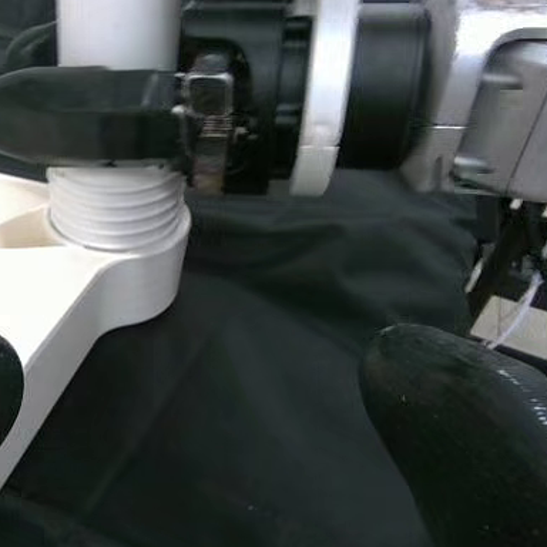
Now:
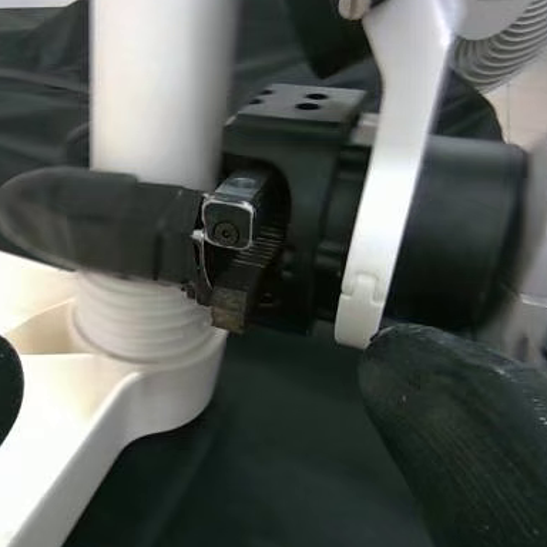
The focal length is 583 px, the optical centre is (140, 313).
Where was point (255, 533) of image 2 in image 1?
[209, 481]
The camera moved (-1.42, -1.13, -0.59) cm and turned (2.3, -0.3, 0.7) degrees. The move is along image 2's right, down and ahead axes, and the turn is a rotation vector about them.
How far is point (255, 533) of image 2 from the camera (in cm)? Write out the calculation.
In image 1: (209, 481)
Lens distortion: small
With the camera's turn undone = (209, 481) rotated by (-2.3, 0.3, -0.7) degrees = (215, 506)
Disparity in x = 215 − 255 = -40 px
Pixels from centre = 215 − 140 = 75 px
Depth = (focal length × move right − pixels from centre × move ahead) / disparity = (583 × (-1.42) − 75 × (-0.59)) / (-40) = (-827.86 − (-44.25)) / (-40) = -783.61 / (-40) = 19.6 cm
